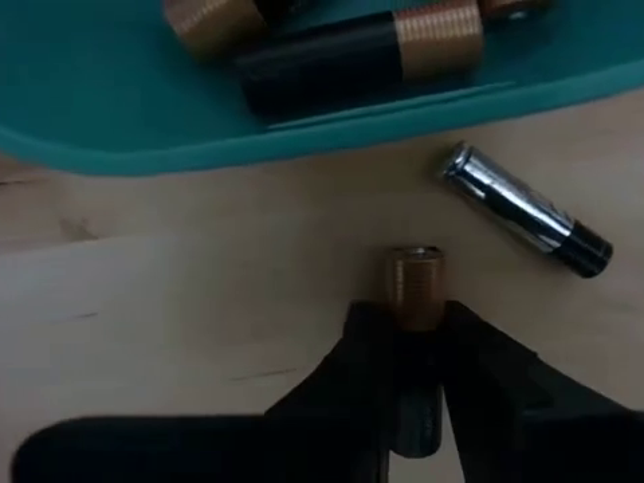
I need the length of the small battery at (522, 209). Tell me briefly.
Looks like 42 millimetres.
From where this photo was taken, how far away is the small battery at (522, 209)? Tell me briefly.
It's 95 millimetres away.
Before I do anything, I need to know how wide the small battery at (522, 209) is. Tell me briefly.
Around 10 millimetres across.
